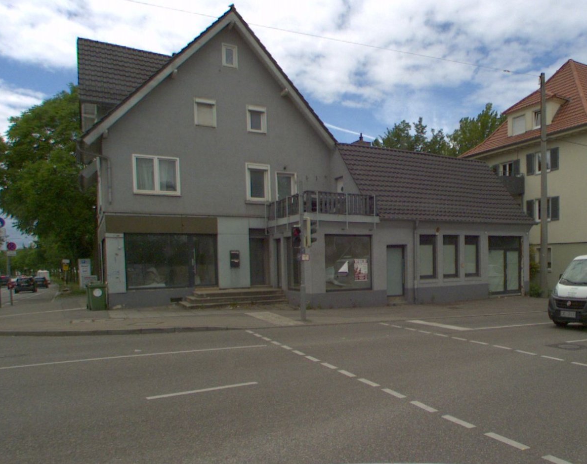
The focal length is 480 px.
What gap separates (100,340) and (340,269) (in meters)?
12.2

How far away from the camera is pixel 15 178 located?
33.9 m

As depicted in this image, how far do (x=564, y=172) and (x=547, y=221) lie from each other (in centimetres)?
289

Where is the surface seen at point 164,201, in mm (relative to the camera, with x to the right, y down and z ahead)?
(-4897, -1089, 20290)

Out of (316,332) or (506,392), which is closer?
(506,392)

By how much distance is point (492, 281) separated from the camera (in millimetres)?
21444

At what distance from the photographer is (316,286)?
703 inches

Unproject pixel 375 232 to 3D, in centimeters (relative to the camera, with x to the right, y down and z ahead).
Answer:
(333, 2, 1891)

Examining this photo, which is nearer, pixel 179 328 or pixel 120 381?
pixel 120 381

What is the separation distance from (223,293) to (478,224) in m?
11.4

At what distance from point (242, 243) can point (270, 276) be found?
2.09 meters

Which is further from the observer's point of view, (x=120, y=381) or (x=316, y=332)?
(x=316, y=332)

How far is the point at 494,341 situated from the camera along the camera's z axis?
1028 centimetres

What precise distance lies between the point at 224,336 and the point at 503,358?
258 inches

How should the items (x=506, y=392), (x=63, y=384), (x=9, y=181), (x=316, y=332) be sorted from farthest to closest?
(x=9, y=181) > (x=316, y=332) > (x=63, y=384) > (x=506, y=392)

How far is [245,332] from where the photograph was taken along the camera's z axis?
41.1ft

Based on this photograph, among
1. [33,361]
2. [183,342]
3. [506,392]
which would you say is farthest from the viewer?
[183,342]

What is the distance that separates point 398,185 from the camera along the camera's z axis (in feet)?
69.6

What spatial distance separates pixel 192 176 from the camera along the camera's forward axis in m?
20.8

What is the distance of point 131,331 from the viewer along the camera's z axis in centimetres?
1267

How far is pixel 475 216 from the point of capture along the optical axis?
68.4ft

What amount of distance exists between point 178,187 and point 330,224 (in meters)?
6.50

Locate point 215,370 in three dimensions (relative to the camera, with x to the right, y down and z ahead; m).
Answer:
(-1.22, 2.22, 7.93)
